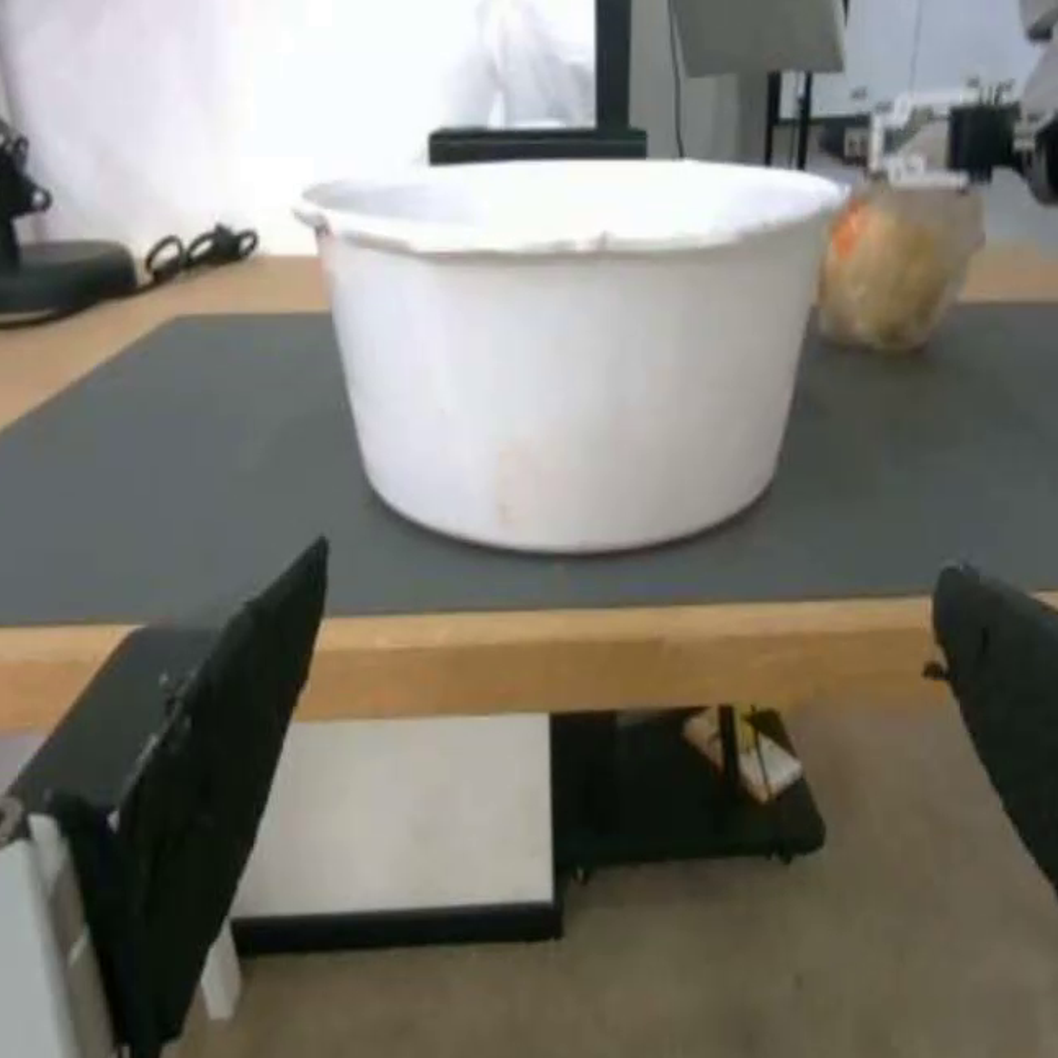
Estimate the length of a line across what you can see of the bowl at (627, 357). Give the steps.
True size ≈ 18.6 cm
Endpoints: (340, 357), (800, 357)
Apparent size = 800 − 340 = 460 px
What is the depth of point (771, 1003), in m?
1.13
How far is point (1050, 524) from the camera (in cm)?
34.1
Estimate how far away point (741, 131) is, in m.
2.88
